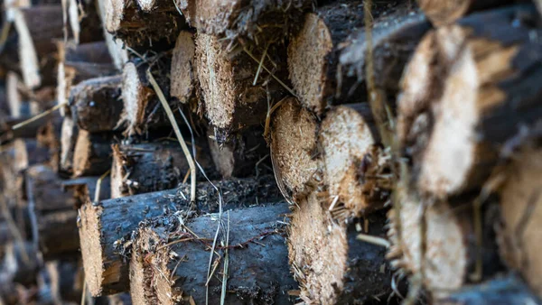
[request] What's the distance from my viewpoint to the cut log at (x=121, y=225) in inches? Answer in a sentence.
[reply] The z-distance from the camera to the cut log at (x=121, y=225) is 46.6 inches.
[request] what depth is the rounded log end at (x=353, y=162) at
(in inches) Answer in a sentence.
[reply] The rounded log end at (x=353, y=162) has a depth from the camera of 36.0 inches.
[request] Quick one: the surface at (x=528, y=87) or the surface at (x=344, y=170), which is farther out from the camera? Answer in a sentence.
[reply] In this photo, of the surface at (x=344, y=170) and the surface at (x=528, y=87), the more distant one is the surface at (x=344, y=170).
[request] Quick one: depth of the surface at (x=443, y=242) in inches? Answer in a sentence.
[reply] The distance from the camera to the surface at (x=443, y=242) is 32.2 inches.
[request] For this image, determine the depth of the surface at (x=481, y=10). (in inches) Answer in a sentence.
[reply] From the viewpoint of this photo, the surface at (x=481, y=10) is 31.4 inches away.
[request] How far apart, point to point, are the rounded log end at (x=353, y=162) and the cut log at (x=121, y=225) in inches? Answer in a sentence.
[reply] As the crow flies, the rounded log end at (x=353, y=162) to the cut log at (x=121, y=225) is 16.0 inches.
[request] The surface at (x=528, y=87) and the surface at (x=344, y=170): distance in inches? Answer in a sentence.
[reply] The distance of the surface at (x=528, y=87) from the surface at (x=344, y=170) is about 9.3 inches.
